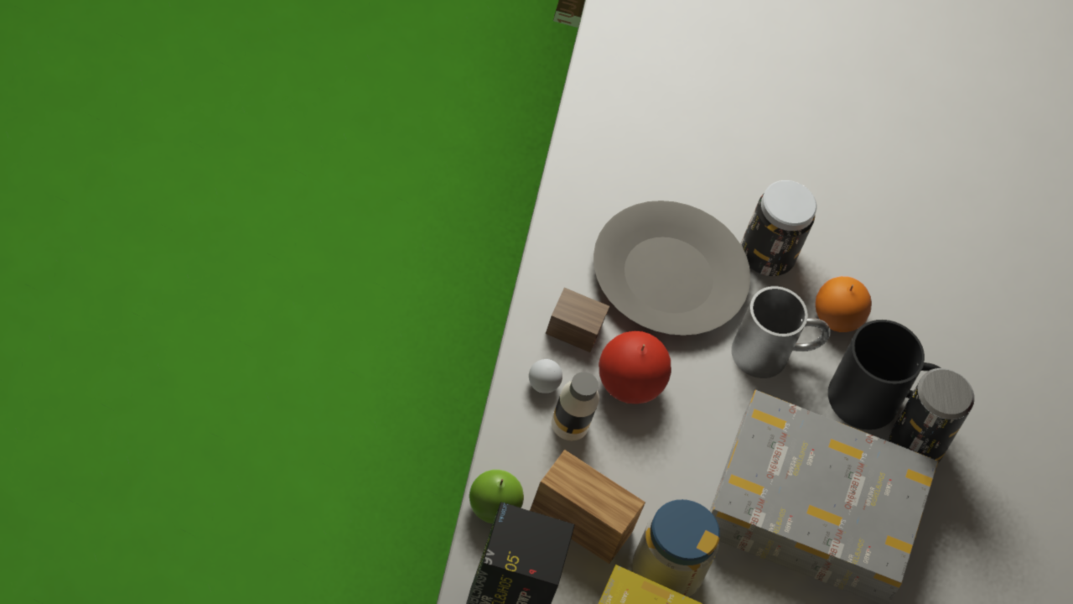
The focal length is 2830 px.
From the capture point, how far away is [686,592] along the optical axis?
10.089 ft

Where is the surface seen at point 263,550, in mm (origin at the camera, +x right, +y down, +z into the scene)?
(-395, 360, 4102)

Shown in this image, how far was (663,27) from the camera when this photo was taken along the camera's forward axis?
3.529 metres

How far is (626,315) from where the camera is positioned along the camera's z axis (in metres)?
3.258

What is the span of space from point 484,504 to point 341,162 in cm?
152.3

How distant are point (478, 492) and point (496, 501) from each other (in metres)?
0.023

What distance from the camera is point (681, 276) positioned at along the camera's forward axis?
10.902ft

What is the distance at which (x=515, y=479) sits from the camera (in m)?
3.081

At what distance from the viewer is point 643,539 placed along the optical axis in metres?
3.052

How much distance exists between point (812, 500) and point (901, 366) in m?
0.229

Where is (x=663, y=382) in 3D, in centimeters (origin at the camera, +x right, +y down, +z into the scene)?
(14.3, 9.1, 318.0)

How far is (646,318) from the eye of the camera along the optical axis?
10.725ft

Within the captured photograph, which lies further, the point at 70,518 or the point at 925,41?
the point at 70,518

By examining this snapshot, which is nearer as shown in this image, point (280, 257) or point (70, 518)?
point (70, 518)

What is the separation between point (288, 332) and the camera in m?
4.310

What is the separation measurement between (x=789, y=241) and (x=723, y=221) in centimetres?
12.4

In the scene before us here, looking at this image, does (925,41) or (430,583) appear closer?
(925,41)

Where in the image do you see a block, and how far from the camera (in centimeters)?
(577,320), 322.0 centimeters
